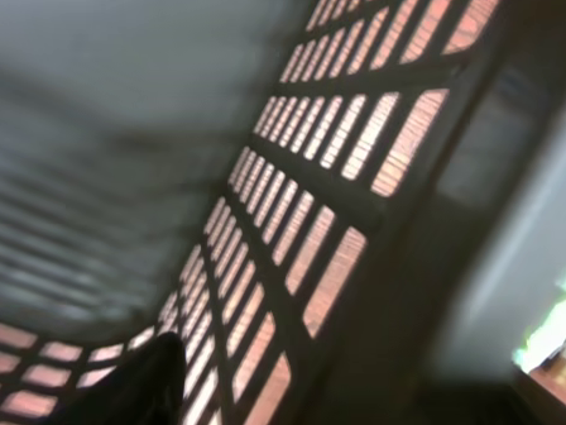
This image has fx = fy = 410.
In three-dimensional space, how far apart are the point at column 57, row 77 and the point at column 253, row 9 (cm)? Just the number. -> 12.9
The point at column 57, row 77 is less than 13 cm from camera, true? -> no
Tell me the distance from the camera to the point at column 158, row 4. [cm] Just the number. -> 25.9
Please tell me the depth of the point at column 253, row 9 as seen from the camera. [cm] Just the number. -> 26.5
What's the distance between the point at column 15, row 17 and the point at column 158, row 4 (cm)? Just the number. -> 8.2
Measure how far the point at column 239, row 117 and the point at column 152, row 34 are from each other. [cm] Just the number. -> 7.3
